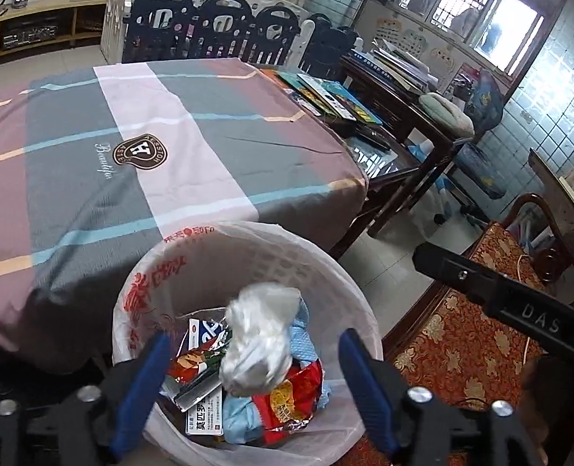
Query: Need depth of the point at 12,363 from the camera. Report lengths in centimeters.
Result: 20 cm.
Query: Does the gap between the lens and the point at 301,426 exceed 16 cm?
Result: Yes.
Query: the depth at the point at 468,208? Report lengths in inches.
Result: 76 in.
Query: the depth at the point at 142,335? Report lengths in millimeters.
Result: 269 mm.
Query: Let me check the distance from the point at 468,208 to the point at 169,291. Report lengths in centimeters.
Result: 217 cm.
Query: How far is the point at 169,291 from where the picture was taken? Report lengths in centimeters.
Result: 33 cm.
